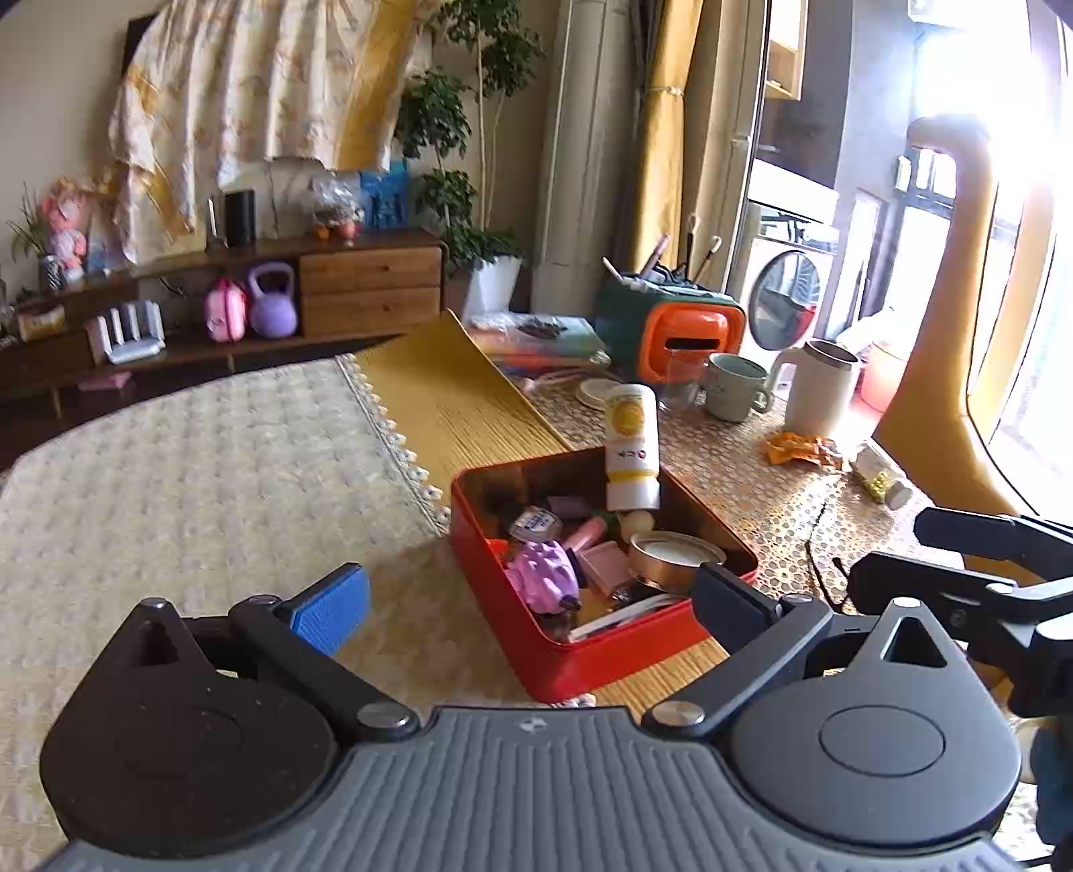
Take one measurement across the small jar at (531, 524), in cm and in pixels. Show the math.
Real size ≈ 4.0 cm
Endpoints: (510, 529), (558, 519)
Size in pixels = sqrt((558 - 510)^2 + (529 - 519)^2) = 49 px
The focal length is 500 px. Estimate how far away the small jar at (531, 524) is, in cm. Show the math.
Depth = focal length * real size / size in pixels = 500 * 4.0 / 49 = 40.8 cm
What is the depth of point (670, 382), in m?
0.65
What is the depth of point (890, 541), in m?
0.46
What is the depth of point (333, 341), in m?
1.62
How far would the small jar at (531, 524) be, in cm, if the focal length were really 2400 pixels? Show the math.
Depth = focal length * real size / size in pixels = 2400 * 4.0 / 49 = 195.9 cm
